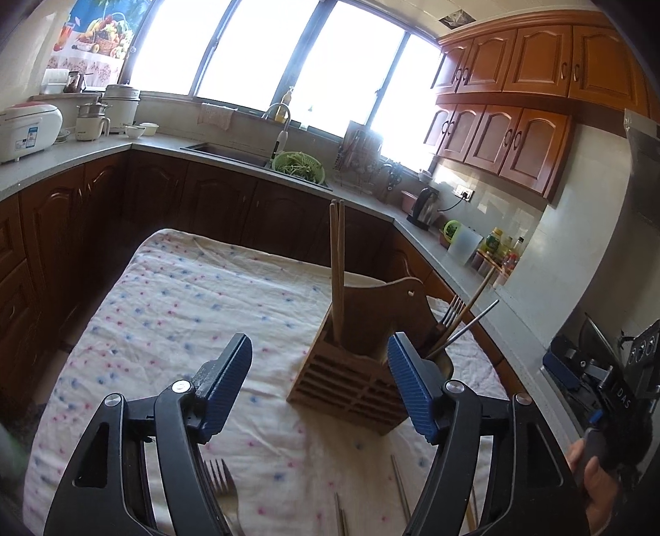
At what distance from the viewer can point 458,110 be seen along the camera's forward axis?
131.5 cm

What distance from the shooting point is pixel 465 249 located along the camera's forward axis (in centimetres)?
107.2

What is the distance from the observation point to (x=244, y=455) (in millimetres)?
201

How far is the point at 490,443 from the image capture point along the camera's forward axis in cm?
30.8

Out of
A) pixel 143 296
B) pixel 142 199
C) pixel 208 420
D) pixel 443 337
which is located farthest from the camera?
pixel 142 199

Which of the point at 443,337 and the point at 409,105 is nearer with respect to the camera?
the point at 443,337

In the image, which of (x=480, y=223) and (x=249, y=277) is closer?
(x=249, y=277)

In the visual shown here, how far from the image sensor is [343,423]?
0.284 meters

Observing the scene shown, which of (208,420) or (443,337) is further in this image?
(443,337)

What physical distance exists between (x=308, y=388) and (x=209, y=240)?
36.8 centimetres

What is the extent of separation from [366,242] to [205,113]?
4.401 ft

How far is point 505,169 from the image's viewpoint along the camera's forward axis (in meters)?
0.943

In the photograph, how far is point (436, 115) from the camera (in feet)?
5.072

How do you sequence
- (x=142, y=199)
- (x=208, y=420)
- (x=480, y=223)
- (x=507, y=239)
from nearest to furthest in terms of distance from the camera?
(x=208, y=420) < (x=142, y=199) < (x=507, y=239) < (x=480, y=223)

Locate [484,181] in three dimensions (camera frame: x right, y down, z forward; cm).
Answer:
(100.7, -55.5, 137.4)

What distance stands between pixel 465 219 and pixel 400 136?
0.852 meters

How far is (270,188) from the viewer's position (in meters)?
1.156

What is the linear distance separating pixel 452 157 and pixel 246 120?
1.329 m

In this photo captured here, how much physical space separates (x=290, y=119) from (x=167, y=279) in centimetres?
141.1

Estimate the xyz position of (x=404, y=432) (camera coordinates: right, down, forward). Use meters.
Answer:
(0.110, 0.233, 0.299)

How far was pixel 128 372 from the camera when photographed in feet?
0.686

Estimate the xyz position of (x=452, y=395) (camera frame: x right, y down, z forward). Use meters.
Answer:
(0.040, 0.041, 0.069)

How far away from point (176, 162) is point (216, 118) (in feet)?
1.953
